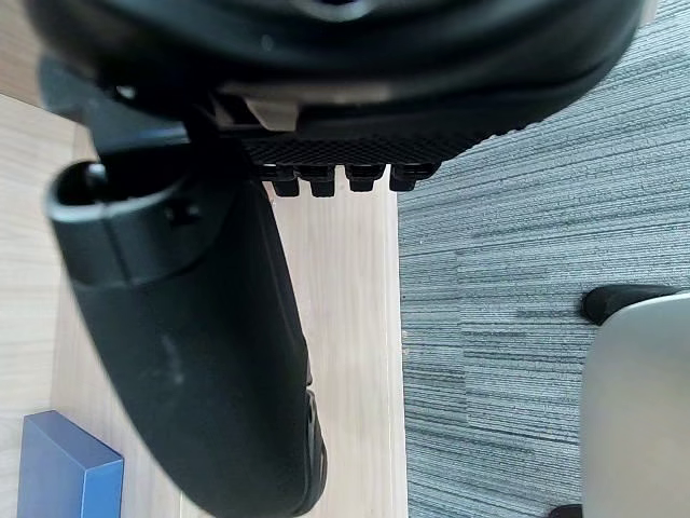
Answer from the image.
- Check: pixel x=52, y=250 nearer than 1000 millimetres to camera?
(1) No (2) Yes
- 2
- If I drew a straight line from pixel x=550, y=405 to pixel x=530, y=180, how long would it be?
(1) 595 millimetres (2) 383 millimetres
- 2
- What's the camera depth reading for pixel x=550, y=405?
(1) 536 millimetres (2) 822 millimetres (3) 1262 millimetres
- 1
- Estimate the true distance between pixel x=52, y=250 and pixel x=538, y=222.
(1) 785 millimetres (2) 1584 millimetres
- 1
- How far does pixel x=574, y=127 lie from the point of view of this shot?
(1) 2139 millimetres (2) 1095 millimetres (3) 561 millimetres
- 3
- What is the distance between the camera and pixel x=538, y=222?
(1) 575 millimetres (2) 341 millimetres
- 1
